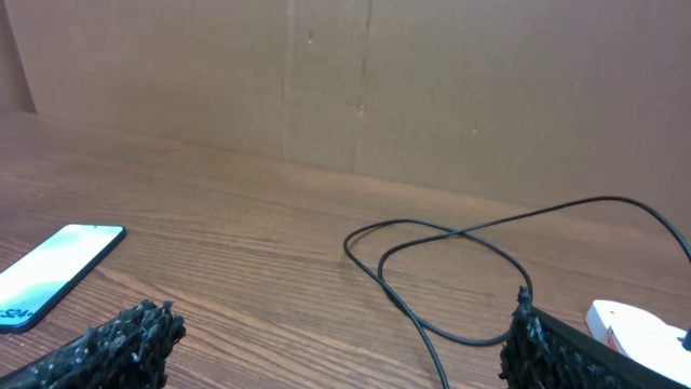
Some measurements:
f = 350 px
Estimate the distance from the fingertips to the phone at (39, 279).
0.393 m.
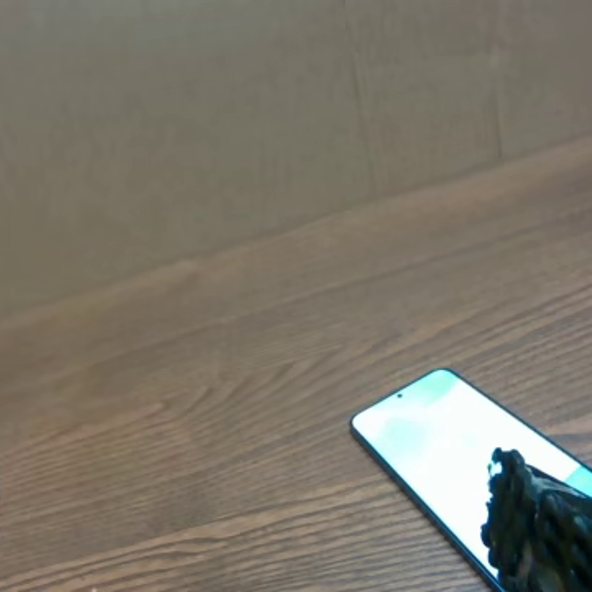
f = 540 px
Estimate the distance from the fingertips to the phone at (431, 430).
0.236 m.
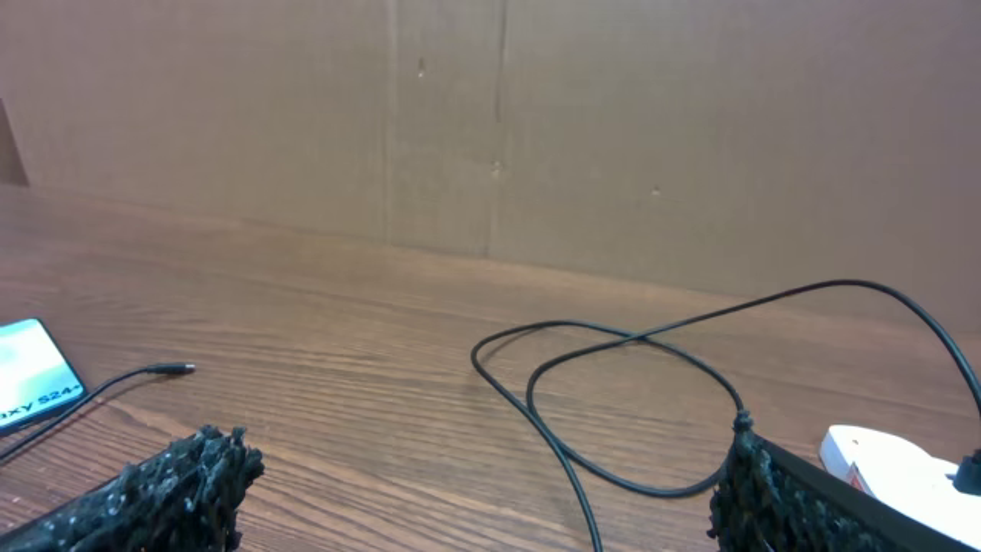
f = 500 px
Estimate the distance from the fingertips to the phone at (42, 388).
0.433 m.
